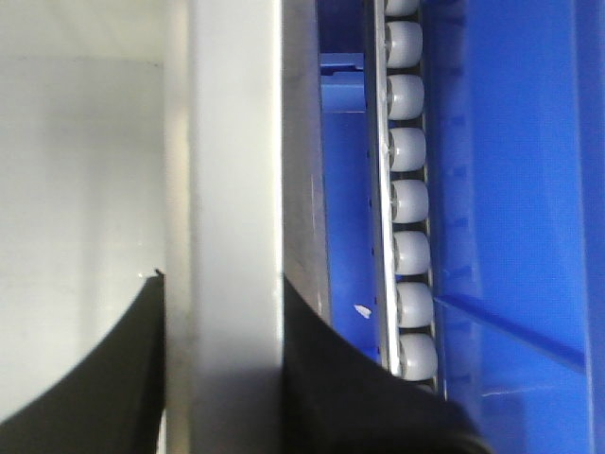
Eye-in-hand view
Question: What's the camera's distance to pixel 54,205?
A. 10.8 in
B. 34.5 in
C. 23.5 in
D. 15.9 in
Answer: A.

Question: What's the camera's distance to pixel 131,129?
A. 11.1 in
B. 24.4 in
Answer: A.

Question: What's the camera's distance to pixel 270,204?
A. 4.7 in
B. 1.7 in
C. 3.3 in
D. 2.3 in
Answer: C.

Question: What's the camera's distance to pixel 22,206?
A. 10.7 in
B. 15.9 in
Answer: A.

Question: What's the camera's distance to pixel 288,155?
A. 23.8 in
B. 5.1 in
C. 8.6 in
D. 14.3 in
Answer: C.

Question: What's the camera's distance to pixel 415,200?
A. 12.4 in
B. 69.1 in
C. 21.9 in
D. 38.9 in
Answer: A.

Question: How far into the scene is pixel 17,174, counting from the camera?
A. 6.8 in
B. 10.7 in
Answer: B.

